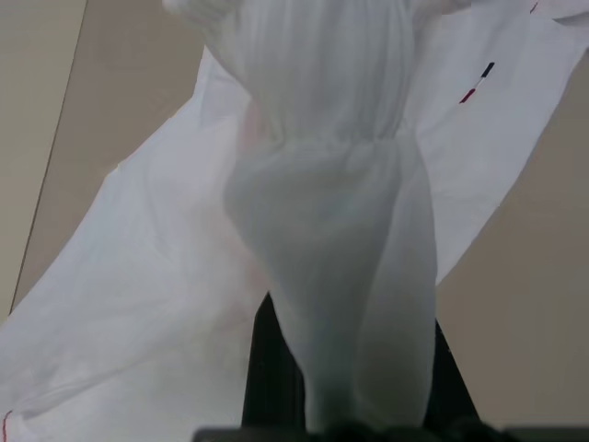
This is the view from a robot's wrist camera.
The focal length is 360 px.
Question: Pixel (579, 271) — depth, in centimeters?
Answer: 17.9 cm.

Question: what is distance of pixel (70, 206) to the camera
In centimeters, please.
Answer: 22.7 cm.

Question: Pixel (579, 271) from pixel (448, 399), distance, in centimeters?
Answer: 16.5 cm.

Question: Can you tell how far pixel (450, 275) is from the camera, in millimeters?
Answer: 190 mm.

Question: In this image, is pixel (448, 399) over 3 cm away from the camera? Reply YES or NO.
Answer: YES.

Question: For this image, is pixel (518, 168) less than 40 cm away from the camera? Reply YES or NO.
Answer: YES.

